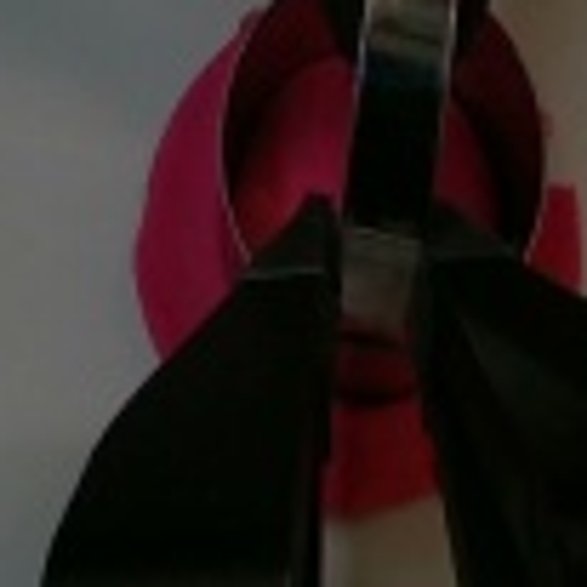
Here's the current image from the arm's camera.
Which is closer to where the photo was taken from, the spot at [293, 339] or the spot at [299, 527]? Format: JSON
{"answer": "spot at [299, 527]"}
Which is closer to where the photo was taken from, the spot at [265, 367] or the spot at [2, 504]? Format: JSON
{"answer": "spot at [265, 367]"}
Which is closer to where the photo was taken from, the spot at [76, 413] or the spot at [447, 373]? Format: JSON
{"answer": "spot at [447, 373]"}
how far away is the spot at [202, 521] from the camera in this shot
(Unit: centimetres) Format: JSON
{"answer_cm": 7.8}
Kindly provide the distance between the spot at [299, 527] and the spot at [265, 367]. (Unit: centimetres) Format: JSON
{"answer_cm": 2.5}
